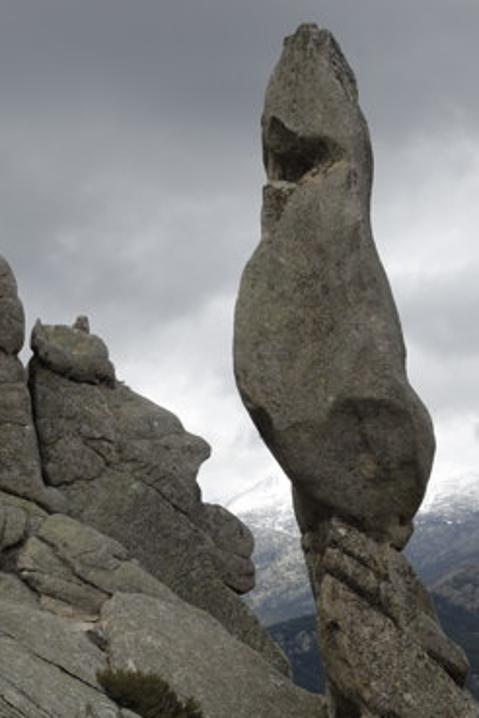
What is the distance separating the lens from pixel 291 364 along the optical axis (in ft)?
92.0

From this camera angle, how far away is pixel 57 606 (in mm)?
30752

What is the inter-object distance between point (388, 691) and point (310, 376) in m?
9.39

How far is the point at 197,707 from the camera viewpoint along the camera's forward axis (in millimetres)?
25289

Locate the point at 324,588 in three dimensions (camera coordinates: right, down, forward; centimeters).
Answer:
(262, 712, 2805)

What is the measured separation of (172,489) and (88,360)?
734 centimetres

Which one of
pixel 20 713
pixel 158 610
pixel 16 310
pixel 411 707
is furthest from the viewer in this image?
pixel 16 310

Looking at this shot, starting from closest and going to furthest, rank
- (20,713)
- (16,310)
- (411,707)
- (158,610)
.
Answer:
(20,713) < (411,707) < (158,610) < (16,310)

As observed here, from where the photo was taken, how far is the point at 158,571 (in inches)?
1572

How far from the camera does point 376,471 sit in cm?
2760

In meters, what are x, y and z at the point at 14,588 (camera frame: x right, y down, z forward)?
(-7.77, 7.93, 30.69)

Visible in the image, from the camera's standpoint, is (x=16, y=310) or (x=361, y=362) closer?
(x=361, y=362)

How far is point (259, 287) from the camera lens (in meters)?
29.1

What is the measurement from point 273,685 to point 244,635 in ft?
35.4

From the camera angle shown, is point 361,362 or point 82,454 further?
point 82,454

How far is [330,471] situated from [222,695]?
749 centimetres

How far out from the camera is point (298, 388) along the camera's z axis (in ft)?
91.0

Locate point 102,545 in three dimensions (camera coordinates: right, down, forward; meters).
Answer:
(-5.21, 7.10, 34.06)

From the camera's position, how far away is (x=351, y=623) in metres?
26.7

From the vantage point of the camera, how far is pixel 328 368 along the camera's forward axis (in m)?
27.6

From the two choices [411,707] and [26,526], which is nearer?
[411,707]

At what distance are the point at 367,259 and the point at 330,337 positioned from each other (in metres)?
2.85

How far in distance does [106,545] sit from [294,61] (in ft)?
60.0
